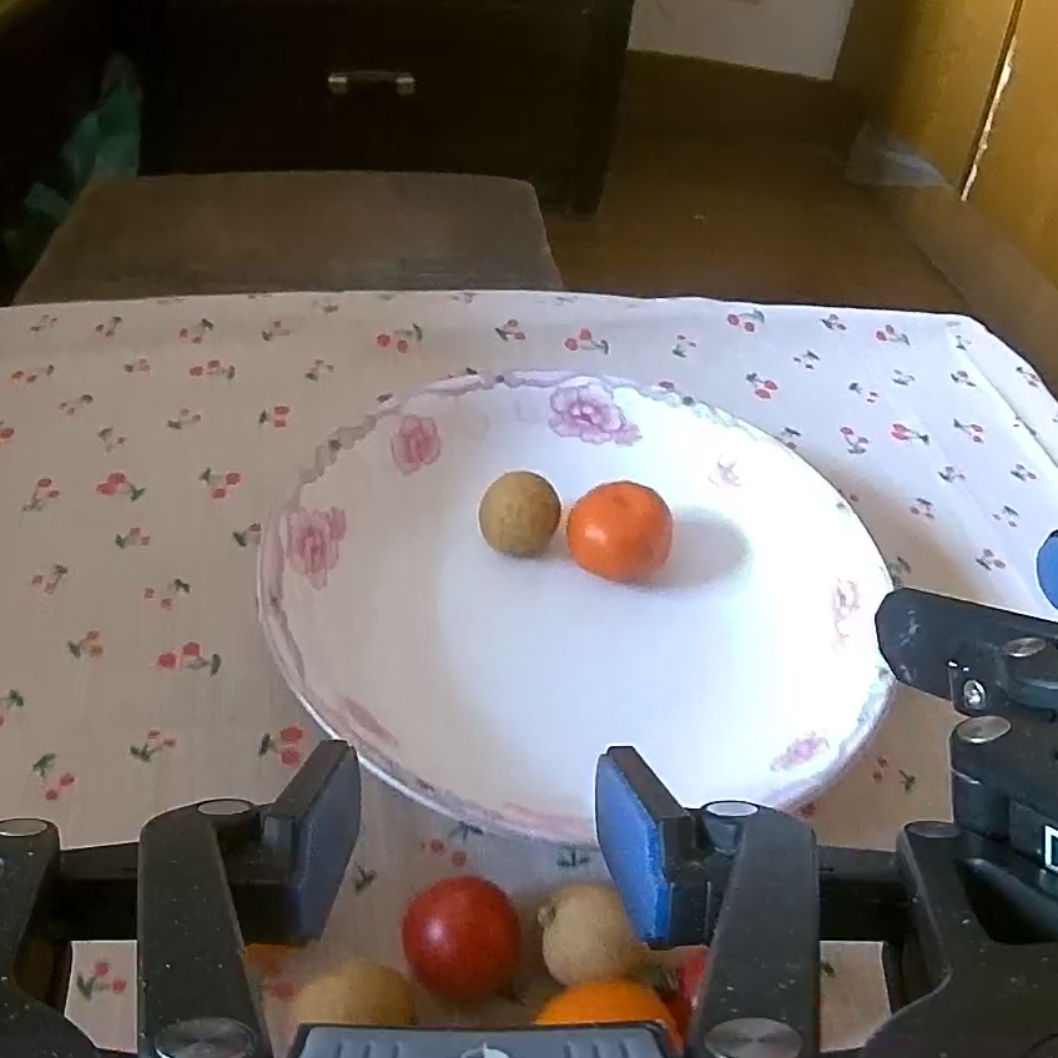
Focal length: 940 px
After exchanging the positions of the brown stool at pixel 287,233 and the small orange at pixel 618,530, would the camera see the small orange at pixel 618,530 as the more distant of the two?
yes
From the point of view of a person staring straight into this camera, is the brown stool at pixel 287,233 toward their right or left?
right
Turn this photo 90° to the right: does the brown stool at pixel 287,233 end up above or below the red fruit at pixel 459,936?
above
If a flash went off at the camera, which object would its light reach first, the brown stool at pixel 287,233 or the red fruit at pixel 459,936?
the red fruit
